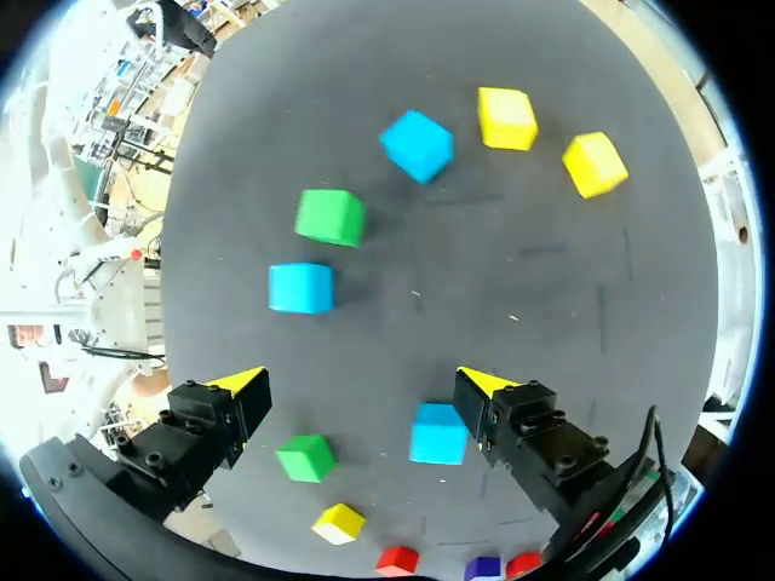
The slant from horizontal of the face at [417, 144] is 4 deg.
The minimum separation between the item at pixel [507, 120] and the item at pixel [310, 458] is 241 mm.
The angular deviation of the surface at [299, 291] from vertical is 87 deg.
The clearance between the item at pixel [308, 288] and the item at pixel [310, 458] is 103 mm.
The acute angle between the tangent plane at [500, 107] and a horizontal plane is 4 deg.
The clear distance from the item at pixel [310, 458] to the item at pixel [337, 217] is 146 mm.
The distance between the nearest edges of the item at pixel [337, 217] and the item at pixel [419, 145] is 33 mm.
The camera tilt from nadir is 15 deg.
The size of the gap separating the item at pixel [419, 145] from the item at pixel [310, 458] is 197 mm.
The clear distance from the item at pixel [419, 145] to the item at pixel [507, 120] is 20 mm.
